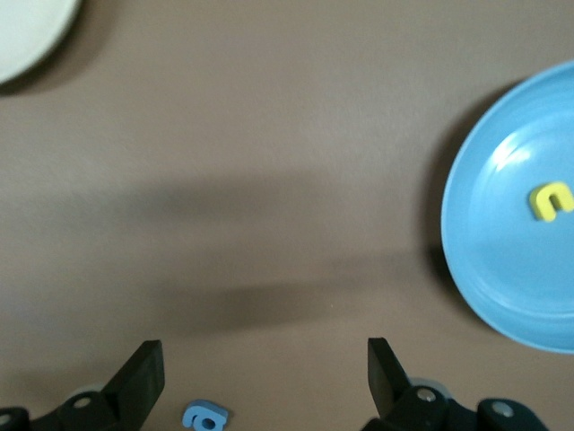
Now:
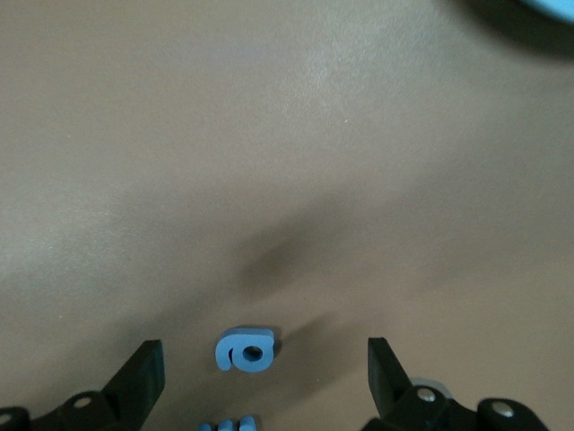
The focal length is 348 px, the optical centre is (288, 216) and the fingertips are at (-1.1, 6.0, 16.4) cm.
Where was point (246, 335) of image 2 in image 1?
[208, 411]
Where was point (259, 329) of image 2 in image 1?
[217, 408]
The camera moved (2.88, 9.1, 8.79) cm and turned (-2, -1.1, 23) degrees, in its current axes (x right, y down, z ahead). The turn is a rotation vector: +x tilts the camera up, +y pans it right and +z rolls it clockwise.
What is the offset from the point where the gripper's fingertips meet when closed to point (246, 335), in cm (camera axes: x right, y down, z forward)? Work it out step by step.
Same point in image 1: (208, 411)
Lens distortion: small
Corrected for the turn = (208, 411) rotated by (2, 1.1, -23) degrees = (295, 409)
Parallax in y = 409 − 335 = 74 px
Pixels from centre = 409 − 216 = 193 px
Depth = (focal length × move down − pixels from centre × move ahead) / parallax = (348 × 9.1 − 193 × 8.79) / 74 = (3166.8 − 1696.47) / 74 = 1470.33 / 74 = 19.9 cm
Right of the camera = (x − centre x) × depth / focal length = (246 − 288) × 19.9 / 348 = -2.4 cm
Down from the camera = (y − centre y) × depth / focal length = (335 − 216) × 19.9 / 348 = 6.8 cm
Offset = (right, down, depth) − fingertips = (-2.4, 6.8, 19.9) − (-1.1, 6.0, 16.4) = (-1.3, 0.8, 3.5) cm
Between the fingers? no
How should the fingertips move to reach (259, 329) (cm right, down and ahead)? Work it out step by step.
Same point in image 1: (217, 408)
Lens distortion: small
Corrected for the turn = (217, 408) rotated by (2, 1.1, -23) degrees = (302, 403)
Parallax in y = 403 − 329 = 74 px
Pixels from centre = 403 − 216 = 187 px
Depth = (focal length × move down − pixels from centre × move ahead) / parallax = (348 × 9.1 − 187 × 8.79) / 74 = (3166.8 − 1643.73) / 74 = 1523.07 / 74 = 20.6 cm
Right of the camera = (x − centre x) × depth / focal length = (259 − 288) × 20.6 / 348 = -1.7 cm
Down from the camera = (y − centre y) × depth / focal length = (329 − 216) × 20.6 / 348 = 6.7 cm
Offset = (right, down, depth) − fingertips = (-1.7, 6.7, 20.6) − (-1.1, 6.0, 16.4) = (-0.6, 0.7, 4.2) cm
Between the fingers? no
